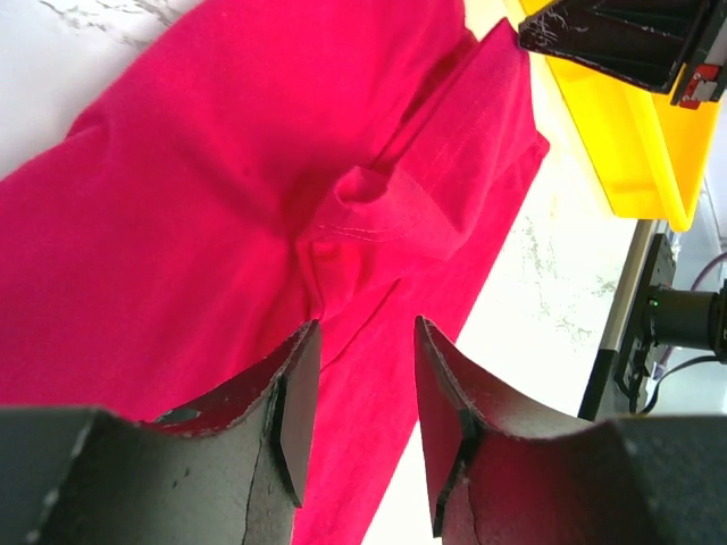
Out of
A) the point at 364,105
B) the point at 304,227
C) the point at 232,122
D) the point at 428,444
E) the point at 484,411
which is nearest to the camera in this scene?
the point at 484,411

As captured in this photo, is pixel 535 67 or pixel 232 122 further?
pixel 535 67

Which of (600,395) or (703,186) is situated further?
(703,186)

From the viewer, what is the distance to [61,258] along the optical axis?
0.136 m

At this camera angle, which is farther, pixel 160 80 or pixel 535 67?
pixel 535 67

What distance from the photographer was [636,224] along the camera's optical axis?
19.46 inches

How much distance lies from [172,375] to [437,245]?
0.403 feet

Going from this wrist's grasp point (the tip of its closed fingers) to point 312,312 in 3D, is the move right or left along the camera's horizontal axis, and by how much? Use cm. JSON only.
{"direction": "left", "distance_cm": 2.2}

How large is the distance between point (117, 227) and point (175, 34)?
69mm

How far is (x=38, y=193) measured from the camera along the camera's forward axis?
12.9cm

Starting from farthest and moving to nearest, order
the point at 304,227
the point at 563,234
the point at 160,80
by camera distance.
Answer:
the point at 563,234
the point at 304,227
the point at 160,80

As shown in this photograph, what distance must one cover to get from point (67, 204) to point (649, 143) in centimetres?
38.9

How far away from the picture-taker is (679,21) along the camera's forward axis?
191 millimetres

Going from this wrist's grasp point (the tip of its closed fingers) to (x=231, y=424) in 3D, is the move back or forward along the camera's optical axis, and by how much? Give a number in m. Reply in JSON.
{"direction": "back", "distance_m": 0.085}

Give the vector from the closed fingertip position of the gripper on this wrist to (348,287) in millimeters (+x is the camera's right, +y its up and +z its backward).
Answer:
(-8, 13, -46)

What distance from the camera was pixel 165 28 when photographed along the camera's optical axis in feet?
0.534

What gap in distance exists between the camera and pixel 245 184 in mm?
174

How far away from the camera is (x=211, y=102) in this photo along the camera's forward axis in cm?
16.0

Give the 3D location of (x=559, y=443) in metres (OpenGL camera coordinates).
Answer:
(0.018, -0.016, -0.041)

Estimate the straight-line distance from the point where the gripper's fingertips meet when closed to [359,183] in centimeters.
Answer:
6.1

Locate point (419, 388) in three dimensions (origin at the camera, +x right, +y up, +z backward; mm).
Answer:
(15, -34, -131)

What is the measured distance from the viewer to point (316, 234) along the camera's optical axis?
182 millimetres

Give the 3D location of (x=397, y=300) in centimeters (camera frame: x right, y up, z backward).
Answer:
(1.4, -1.3, -23.5)

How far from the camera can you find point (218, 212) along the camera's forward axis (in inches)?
6.59

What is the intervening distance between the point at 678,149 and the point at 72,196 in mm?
522

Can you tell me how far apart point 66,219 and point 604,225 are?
1.450 ft

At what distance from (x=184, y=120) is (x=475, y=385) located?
5.16 inches
